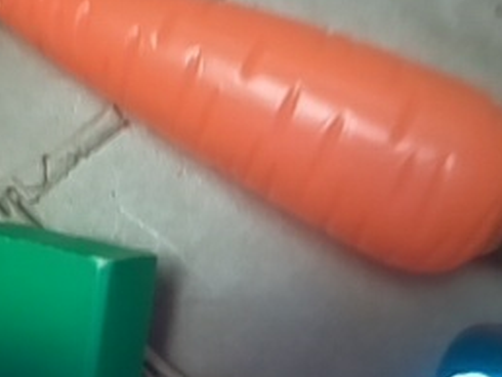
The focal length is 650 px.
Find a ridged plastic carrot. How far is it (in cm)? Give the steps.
Position in the image: (385, 151)
Edge pixels: (304, 219), (388, 51)
Apparent size = sqrt((388 - 304)^2 + (219 - 51)^2) = 188 px
True size: about 2.7 cm
Depth = focal length * true size / apparent size = 650 * 2.7 / 188 = 9.3 cm
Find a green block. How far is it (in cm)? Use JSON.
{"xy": [41, 311], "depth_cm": 8.7}
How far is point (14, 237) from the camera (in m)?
0.090
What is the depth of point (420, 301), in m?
0.106
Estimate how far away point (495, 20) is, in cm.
11.4
